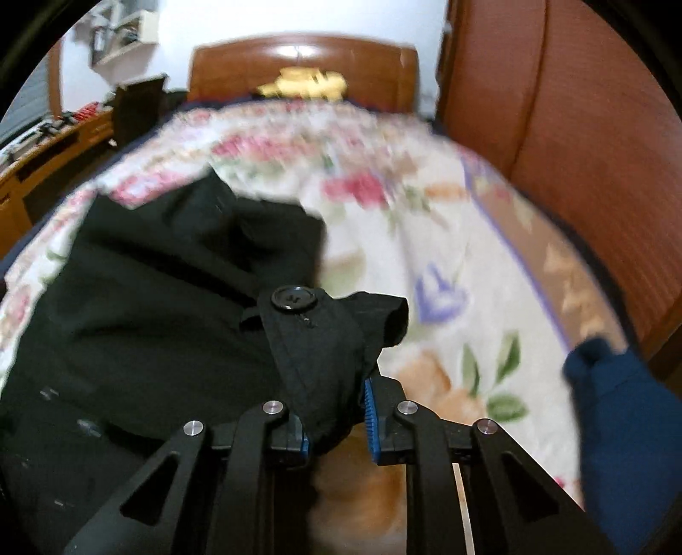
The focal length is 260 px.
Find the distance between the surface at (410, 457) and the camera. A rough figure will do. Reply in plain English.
The camera is 6cm from the surface at (410, 457).

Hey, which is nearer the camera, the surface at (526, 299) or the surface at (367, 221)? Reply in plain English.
Should be the surface at (526, 299).

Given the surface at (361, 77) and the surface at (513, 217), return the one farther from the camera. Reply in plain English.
Looks like the surface at (361, 77).

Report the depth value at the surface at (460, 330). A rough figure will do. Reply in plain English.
Roughly 25cm.

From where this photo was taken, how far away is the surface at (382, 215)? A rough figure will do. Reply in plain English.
Close to 39cm.

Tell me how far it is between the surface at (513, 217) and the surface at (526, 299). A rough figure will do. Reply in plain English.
Looks like 19cm.

